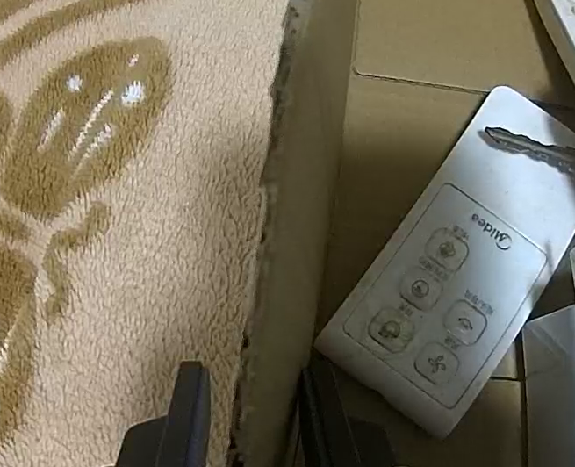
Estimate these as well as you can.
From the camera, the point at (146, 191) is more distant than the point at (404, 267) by 0.045 m.
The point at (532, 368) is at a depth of 0.143 m.
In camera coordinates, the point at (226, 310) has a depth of 0.183 m.
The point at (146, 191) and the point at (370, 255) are 0.089 m apart.
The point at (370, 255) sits 0.168 m from the camera.
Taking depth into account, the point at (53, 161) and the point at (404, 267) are 0.152 m apart.
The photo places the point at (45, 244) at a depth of 0.204 m.
